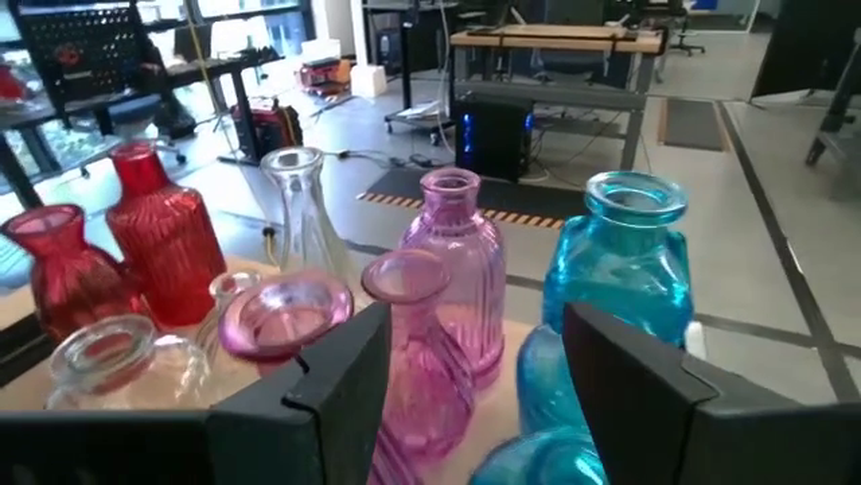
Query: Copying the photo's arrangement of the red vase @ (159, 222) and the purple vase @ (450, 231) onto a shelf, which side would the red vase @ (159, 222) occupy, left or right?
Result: left
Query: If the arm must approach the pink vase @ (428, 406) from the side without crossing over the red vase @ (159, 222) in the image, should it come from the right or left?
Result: right
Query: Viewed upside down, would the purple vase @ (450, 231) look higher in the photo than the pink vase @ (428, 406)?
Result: no
